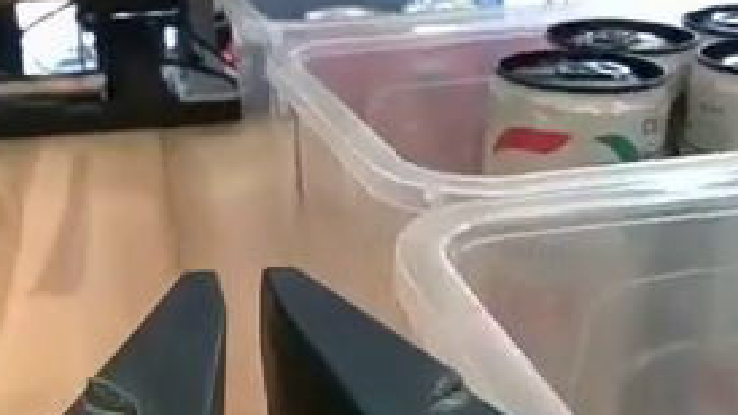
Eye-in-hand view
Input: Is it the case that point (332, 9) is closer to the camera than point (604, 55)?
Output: No.
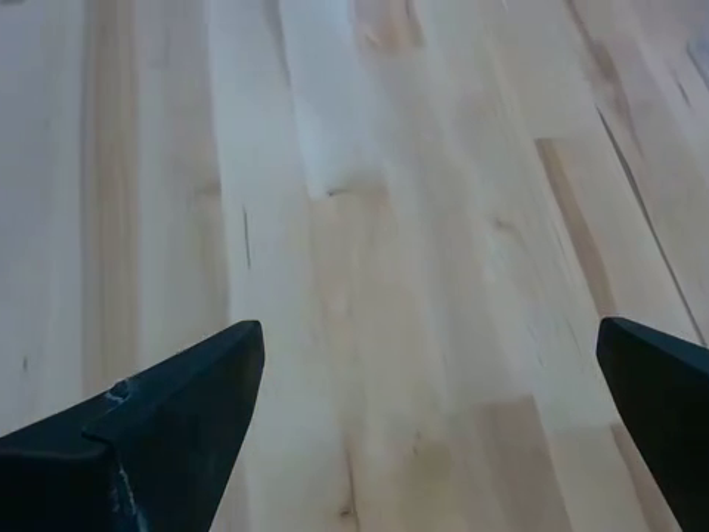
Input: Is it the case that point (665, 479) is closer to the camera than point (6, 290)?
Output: Yes.
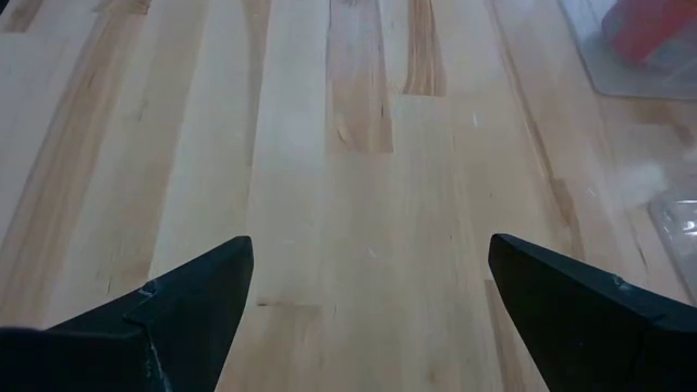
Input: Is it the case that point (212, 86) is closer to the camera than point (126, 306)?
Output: No.
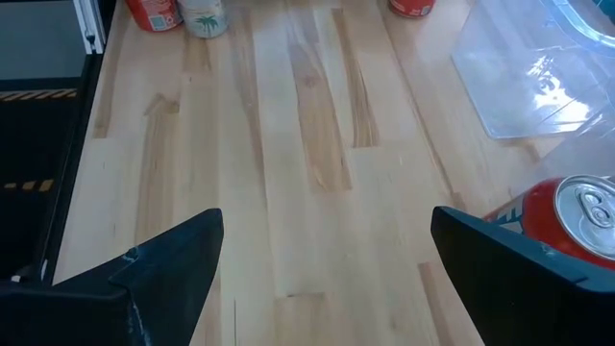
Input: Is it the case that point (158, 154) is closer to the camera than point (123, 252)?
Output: No.
